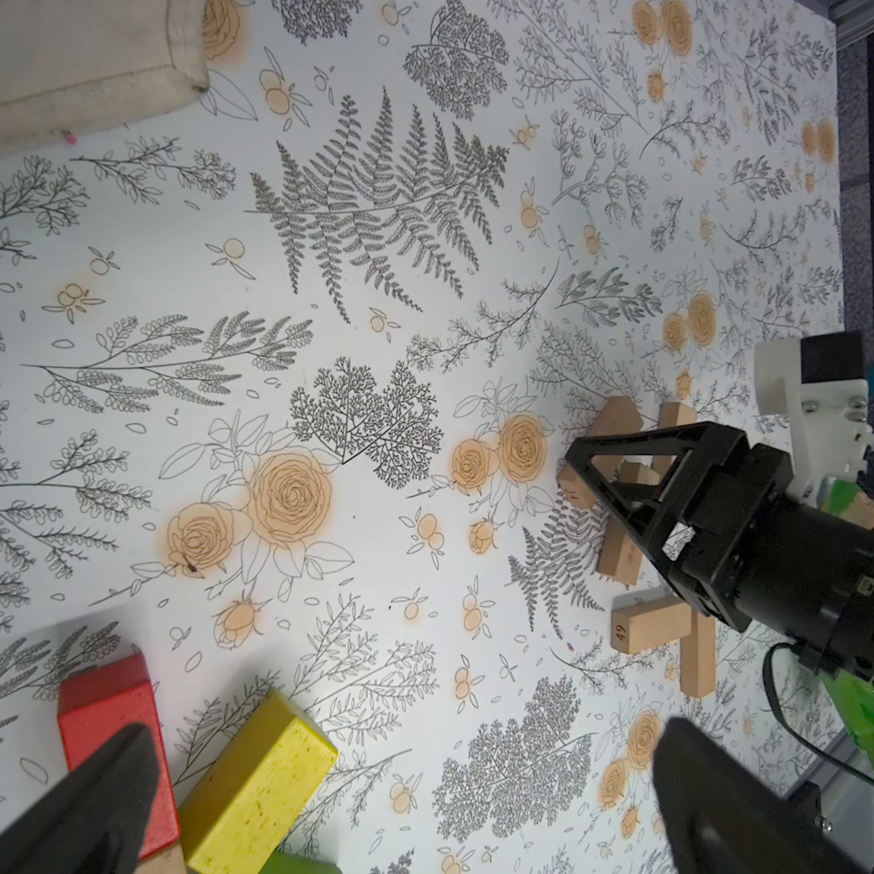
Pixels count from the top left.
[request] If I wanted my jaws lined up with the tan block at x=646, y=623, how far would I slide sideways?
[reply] 17.2 cm to the right
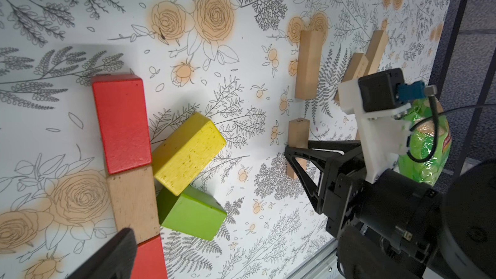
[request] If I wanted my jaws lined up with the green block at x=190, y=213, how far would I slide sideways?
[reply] 3.8 cm to the left
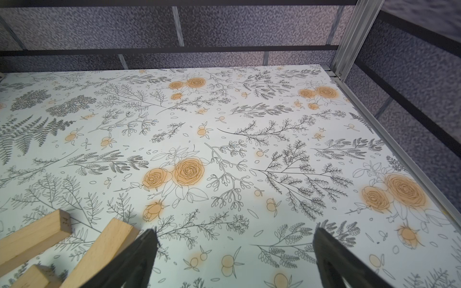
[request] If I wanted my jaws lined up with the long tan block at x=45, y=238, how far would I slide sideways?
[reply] 17.2 cm to the left
